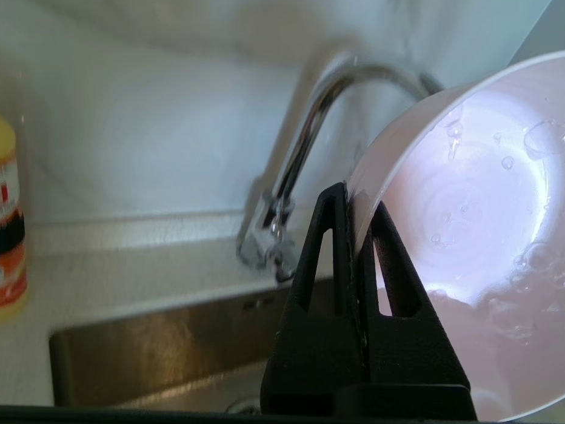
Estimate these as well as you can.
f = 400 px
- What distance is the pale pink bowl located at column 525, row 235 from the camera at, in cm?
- 18 centimetres
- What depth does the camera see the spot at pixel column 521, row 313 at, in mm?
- 174 millimetres
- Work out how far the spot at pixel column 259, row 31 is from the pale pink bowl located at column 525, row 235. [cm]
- 34 centimetres
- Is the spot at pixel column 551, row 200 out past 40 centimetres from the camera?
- No
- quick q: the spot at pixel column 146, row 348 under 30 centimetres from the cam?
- No
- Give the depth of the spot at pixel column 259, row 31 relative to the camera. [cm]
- 42 centimetres
